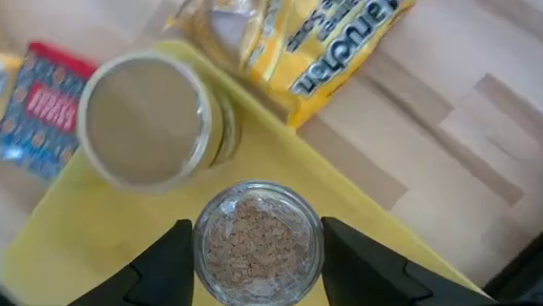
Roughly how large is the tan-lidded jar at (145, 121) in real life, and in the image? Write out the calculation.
Physical span ≈ 5.6 cm
Edges: (109, 62), (182, 181)
Span in pixels = √((182 − 109)² + (181 − 62)²) = 140 px
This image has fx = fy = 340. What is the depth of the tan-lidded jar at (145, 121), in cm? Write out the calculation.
Depth = focal length × physical span / span in pixels = 340 × 5.6 / 140 = 13.6 cm
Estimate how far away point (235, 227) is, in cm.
9.3
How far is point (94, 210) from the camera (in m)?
0.267
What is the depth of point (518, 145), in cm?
21.8
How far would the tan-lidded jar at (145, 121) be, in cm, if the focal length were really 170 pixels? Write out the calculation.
Depth = focal length × physical span / span in pixels = 170 × 5.6 / 140 = 6.8 cm
